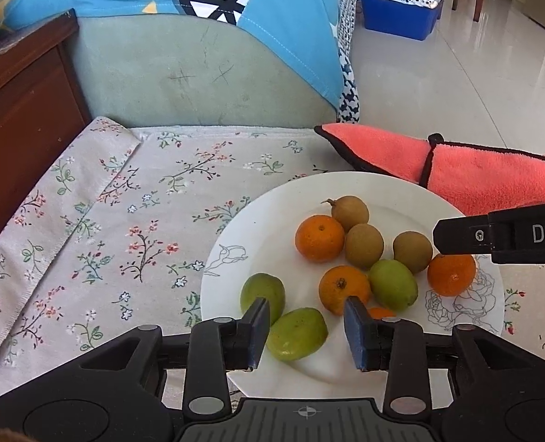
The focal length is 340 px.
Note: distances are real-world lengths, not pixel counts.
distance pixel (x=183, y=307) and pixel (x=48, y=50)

About 31.7 cm apart.

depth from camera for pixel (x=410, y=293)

Its depth is about 19.5 cm.

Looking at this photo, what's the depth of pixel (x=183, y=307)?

Somewhere near 23.3 cm.

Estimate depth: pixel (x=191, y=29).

Somewhere near 30.6 cm.

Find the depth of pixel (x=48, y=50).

Its depth is about 28.9 cm.

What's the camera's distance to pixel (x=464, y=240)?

Roughly 14.7 cm.

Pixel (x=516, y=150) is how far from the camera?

About 24.3 cm from the camera.

